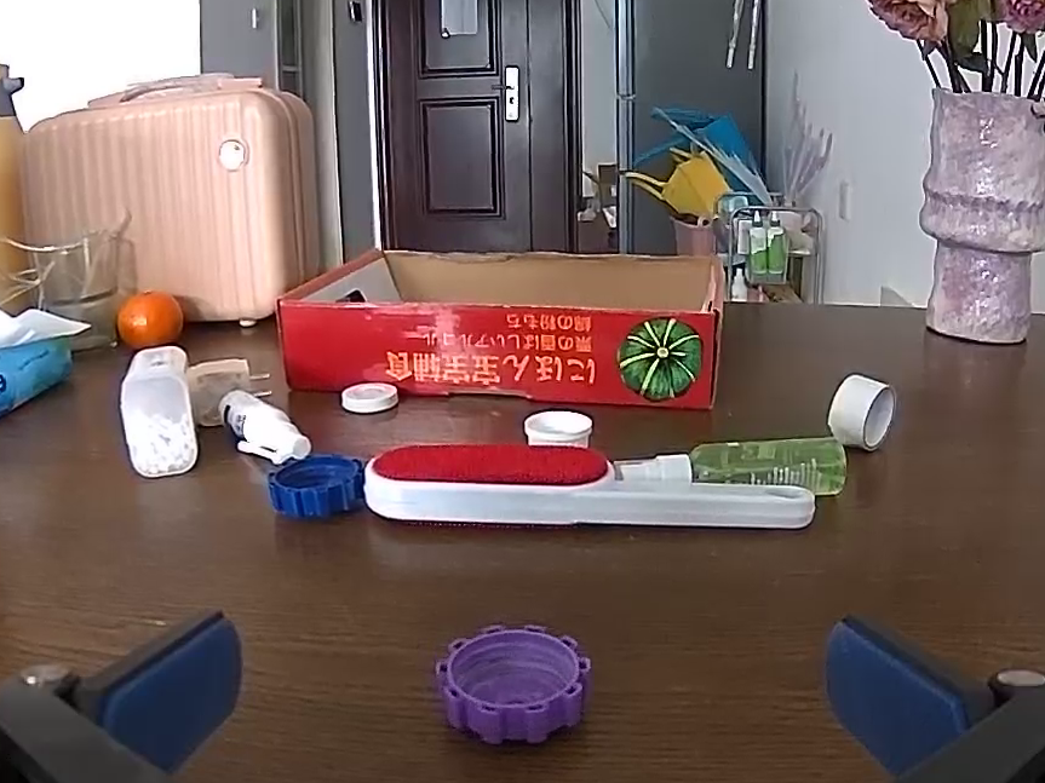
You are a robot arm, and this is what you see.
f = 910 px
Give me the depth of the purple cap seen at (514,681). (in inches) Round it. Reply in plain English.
Somewhere near 13 inches.
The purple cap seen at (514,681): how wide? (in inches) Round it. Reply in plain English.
The purple cap seen at (514,681): about 2 inches.
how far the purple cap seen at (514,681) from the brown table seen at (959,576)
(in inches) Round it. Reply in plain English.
They're about 9 inches apart.
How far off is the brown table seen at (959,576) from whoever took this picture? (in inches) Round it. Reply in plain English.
Approximately 16 inches.
